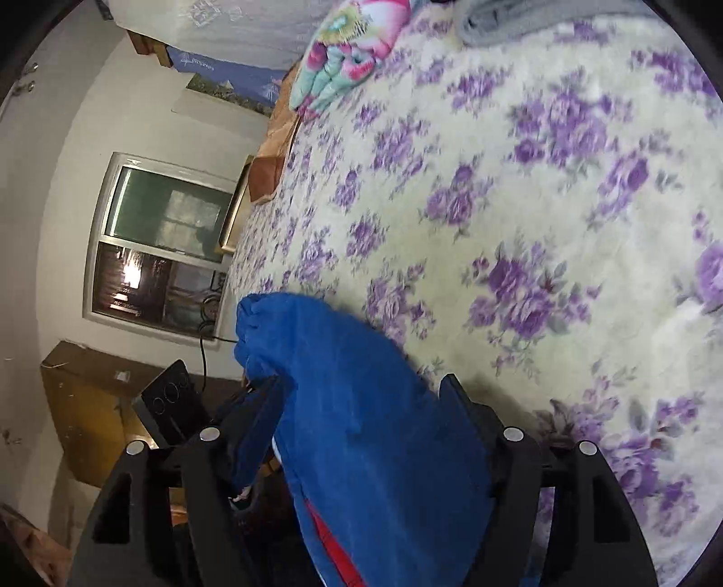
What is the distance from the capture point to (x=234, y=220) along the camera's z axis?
5.198 feet

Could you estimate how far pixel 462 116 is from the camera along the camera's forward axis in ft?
0.525

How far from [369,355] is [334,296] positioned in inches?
4.36

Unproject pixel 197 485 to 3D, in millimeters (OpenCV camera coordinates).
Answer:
(-41, 44, 49)

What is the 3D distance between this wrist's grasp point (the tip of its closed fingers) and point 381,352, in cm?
4.5

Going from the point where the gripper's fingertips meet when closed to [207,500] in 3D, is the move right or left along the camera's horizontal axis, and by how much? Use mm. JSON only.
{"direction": "left", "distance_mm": 37}

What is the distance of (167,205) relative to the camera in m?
1.437

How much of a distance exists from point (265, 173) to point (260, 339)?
0.639m

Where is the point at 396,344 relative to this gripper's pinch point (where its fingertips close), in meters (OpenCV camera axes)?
(0.020, -0.012, 0.049)

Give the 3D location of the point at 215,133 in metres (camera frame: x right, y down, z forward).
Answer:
(-0.958, -1.126, 1.347)

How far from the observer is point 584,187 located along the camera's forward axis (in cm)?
8.5

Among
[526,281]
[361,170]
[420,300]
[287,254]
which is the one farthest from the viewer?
[287,254]

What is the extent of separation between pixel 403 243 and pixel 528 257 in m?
0.102

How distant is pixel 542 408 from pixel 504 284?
60mm

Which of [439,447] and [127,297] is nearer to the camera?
[439,447]

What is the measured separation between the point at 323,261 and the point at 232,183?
170.4 centimetres

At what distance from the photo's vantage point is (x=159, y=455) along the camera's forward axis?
0.204ft

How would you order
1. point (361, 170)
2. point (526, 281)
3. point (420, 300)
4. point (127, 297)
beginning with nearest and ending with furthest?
1. point (526, 281)
2. point (420, 300)
3. point (361, 170)
4. point (127, 297)

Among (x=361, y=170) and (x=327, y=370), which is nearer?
(x=327, y=370)

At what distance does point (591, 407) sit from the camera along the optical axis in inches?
2.76

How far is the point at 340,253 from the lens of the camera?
0.906 feet

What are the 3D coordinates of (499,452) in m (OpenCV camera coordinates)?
(0.040, 0.043, 0.067)

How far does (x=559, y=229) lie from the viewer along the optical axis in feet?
0.315

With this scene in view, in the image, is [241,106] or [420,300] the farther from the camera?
[241,106]

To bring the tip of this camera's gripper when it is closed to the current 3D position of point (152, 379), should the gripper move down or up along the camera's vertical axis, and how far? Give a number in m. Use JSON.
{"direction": "down", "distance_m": 0.452}

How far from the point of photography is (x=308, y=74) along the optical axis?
393mm

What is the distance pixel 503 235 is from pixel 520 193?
0.083 feet
